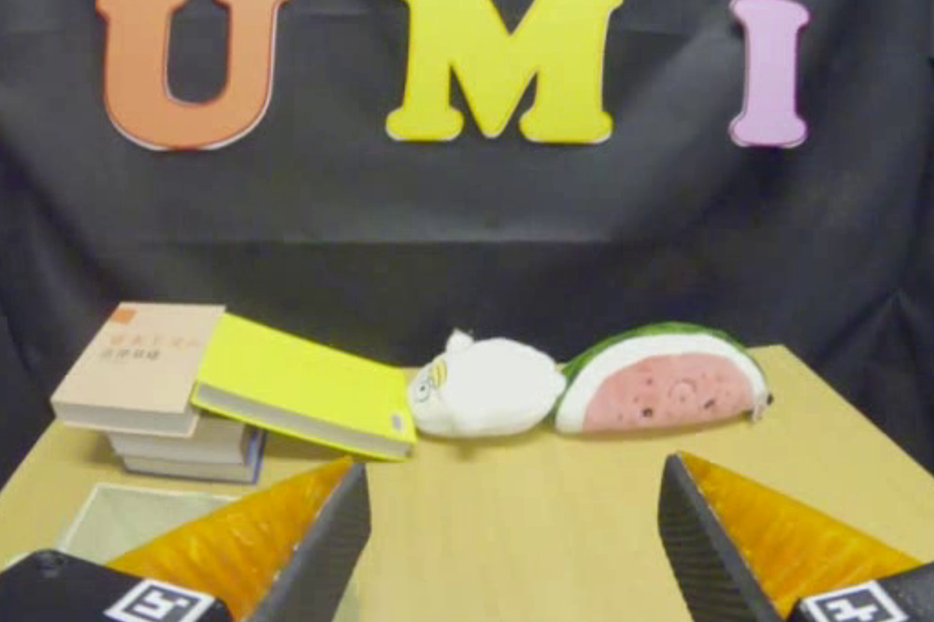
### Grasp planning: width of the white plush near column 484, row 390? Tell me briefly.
Roughly 16.8 cm.

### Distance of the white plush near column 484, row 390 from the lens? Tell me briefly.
Estimated at 63.5 cm.

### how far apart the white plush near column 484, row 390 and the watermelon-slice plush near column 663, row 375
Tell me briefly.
Roughly 21.4 cm in a straight line.

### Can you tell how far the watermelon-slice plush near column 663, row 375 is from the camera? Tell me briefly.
Depth: 67.1 cm.

